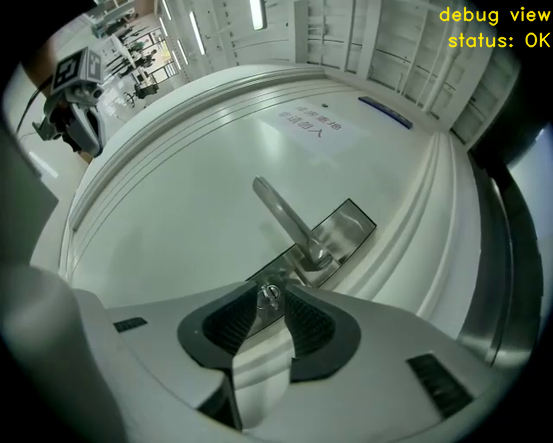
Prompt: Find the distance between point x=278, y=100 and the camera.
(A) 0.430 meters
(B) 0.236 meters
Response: A

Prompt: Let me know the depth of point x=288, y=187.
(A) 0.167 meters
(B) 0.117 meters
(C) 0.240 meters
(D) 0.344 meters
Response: C

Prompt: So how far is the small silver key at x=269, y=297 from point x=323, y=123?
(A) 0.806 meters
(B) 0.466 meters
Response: B

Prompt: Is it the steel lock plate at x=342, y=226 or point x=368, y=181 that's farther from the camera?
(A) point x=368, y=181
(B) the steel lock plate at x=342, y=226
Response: A

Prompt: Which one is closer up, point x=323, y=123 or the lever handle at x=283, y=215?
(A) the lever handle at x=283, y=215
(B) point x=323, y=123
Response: A

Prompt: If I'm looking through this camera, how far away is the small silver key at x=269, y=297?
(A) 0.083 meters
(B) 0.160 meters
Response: B

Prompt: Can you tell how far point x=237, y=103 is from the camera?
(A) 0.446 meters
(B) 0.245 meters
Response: A

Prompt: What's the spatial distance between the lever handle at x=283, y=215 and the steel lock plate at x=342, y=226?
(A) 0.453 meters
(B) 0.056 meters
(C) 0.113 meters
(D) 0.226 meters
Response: C

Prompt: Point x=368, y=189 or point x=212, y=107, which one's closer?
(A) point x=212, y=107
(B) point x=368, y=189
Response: B

